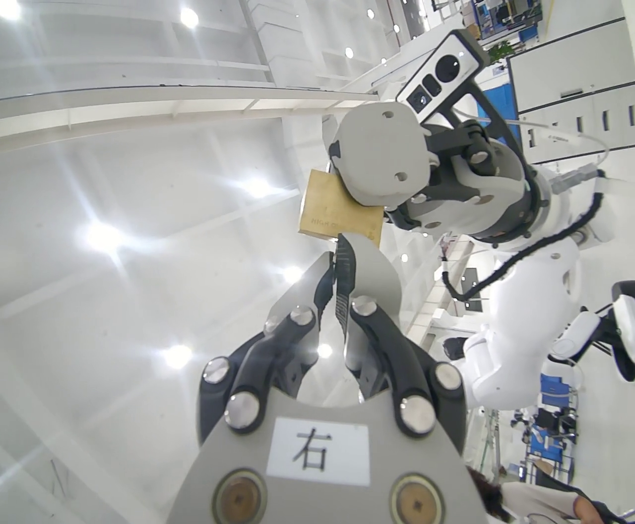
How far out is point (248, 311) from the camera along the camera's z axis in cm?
309.9

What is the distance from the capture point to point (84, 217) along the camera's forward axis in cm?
196.2

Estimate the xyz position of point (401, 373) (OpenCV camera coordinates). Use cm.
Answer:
(2.2, 3.7, 7.0)

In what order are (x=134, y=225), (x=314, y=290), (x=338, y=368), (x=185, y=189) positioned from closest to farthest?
(x=314, y=290), (x=134, y=225), (x=185, y=189), (x=338, y=368)

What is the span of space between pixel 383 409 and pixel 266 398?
0.032 meters

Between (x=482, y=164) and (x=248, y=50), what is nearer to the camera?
(x=482, y=164)

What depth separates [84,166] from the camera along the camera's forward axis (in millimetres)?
2038

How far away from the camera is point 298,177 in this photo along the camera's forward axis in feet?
12.163

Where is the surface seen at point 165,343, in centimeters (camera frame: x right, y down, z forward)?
(-166.3, 97.9, 234.5)

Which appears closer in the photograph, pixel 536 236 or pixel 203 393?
pixel 203 393

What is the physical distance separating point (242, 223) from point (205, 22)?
298.7cm

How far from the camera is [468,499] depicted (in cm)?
4.5

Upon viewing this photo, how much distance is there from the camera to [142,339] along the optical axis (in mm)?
2255

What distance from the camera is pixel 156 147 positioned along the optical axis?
8.116 feet

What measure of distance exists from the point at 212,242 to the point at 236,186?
820 mm

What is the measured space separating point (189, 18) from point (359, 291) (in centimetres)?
467.0

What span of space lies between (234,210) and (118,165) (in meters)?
1.267

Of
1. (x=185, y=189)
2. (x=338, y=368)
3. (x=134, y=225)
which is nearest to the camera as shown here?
(x=134, y=225)

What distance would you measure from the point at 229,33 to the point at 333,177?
485.7cm

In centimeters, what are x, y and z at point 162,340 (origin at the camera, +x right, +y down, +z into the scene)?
(-168.6, 94.7, 233.9)

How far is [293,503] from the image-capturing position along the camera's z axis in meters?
0.045

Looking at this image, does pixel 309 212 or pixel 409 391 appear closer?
pixel 409 391

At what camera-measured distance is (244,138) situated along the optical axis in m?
3.257
